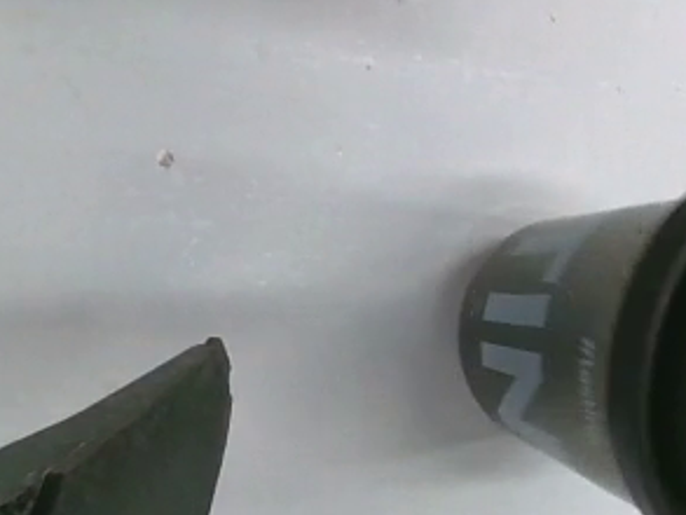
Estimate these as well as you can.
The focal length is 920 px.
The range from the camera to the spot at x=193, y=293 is 0.247 m.
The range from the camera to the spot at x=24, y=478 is 0.097 m.
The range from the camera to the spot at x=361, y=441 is 0.262 m.
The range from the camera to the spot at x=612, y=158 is 0.289 m.
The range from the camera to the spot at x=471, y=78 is 0.272 m.
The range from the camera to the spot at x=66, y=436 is 0.111 m.
